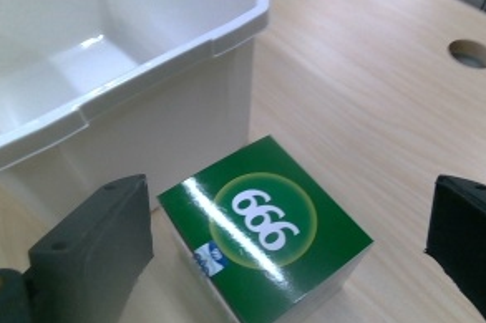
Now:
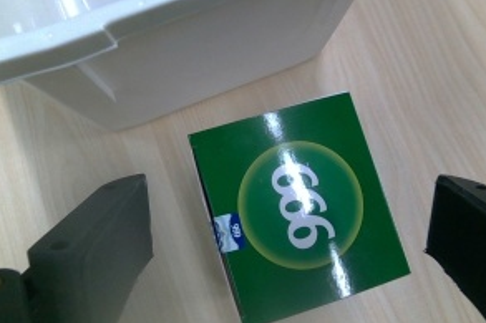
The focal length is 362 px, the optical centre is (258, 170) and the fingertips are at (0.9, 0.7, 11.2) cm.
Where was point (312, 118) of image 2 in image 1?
[250, 157]
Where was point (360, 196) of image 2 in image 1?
[308, 199]
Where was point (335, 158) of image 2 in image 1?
[278, 178]
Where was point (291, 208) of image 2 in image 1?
[256, 223]
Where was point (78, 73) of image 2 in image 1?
[58, 156]
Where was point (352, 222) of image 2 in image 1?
[309, 219]
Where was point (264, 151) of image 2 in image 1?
[221, 188]
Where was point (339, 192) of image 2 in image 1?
[290, 201]
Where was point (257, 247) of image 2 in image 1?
[239, 261]
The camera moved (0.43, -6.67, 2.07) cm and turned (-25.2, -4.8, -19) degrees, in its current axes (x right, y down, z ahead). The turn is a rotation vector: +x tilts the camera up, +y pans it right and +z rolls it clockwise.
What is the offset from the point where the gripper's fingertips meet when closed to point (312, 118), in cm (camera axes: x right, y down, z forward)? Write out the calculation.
Same point in image 1: (250, 157)
Lens distortion: small
With the camera's turn undone = (250, 157) rotated by (25.2, 4.8, 19) degrees = (315, -10)
Shift in y = -10 − 118 = -128 px
Pixels from centre = -10 − 170 = -180 px
Depth = (focal length × move down − pixels from centre × move ahead) ÷ shift = (362 × (-6.67) − (-180) × 2.07) ÷ (-128) = (-2414.54 − (-372.6)) ÷ (-128) = -2041.94 ÷ (-128) = 16.0 cm
Right of the camera = (x − centre x) × depth ÷ focal length = (312 − 258) × 16.0 ÷ 362 = 2.4 cm
Down from the camera = (y − centre y) × depth ÷ focal length = (118 − 170) × 16.0 ÷ 362 = -2.3 cm
From the fingertips = (right, down, depth) − fingertips = (2.4, -2.3, 16.0) − (0.9, 0.7, 11.2) = (1.5, -3.0, 4.8) cm
If I closed now, would that point be between the fingertips? no
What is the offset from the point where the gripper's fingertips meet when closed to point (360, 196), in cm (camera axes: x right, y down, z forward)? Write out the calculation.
Same point in image 1: (308, 199)
Lens distortion: small
With the camera's turn undone = (308, 199) rotated by (25.2, 4.8, 19) degrees = (357, 58)
Shift in y = 58 − 196 = -138 px
Pixels from centre = 58 − 170 = -112 px
Depth = (focal length × move down − pixels from centre × move ahead) ÷ shift = (362 × (-6.67) − (-112) × 2.07) ÷ (-138) = (-2414.54 − (-231.84)) ÷ (-138) = -2182.7 ÷ (-138) = 15.8 cm
Right of the camera = (x − centre x) × depth ÷ focal length = (360 − 258) × 15.8 ÷ 362 = 4.5 cm
Down from the camera = (y − centre y) × depth ÷ focal length = (196 − 170) × 15.8 ÷ 362 = 1.1 cm
From the fingertips = (right, down, depth) − fingertips = (4.5, 1.1, 15.8) − (0.9, 0.7, 11.2) = (3.6, 0.4, 4.6) cm
If I closed now, would that point be between the fingertips? no
